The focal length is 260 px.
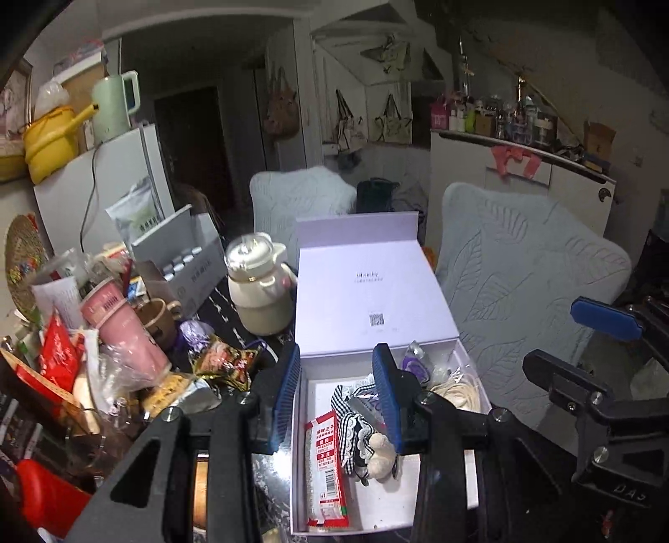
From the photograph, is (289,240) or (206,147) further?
(206,147)

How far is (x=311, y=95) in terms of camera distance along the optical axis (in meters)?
1.481

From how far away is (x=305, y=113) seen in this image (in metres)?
1.547

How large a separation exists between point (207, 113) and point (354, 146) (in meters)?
2.401

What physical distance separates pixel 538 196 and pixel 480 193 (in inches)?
5.57

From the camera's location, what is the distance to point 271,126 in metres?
1.830

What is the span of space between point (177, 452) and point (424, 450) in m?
0.072

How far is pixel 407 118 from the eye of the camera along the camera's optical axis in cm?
202.5

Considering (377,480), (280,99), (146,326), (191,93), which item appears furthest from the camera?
(191,93)

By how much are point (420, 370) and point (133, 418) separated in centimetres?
40.3

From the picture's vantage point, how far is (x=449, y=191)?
1.539ft

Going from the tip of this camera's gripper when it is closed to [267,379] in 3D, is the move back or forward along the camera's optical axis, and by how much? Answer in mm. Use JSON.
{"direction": "back", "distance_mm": 41}

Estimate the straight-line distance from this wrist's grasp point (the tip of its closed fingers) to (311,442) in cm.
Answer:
19.6

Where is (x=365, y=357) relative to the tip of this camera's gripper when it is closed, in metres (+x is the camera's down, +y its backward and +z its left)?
(0.063, -0.191, -0.042)

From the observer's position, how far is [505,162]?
100.4 cm

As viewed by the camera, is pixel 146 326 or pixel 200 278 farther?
pixel 200 278

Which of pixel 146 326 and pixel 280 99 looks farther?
pixel 280 99

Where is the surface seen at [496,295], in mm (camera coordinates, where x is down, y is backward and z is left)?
(26, -451, -335)

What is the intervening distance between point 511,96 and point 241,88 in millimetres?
2860

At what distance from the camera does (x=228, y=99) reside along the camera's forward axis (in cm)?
256.9

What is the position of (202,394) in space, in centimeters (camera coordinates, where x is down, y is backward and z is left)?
(14.7, -28.1, 17.2)

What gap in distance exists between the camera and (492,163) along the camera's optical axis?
43.04 inches

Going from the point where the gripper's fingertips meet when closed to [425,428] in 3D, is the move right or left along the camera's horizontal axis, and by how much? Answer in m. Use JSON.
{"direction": "right", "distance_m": 0.029}

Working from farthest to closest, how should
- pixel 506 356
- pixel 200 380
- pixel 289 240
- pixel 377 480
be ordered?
1. pixel 289 240
2. pixel 506 356
3. pixel 200 380
4. pixel 377 480

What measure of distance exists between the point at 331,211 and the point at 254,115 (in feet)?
9.347

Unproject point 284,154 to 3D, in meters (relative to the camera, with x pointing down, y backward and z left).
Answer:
(-1.142, -2.056, 0.433)

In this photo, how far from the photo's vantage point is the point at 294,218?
2.106ft
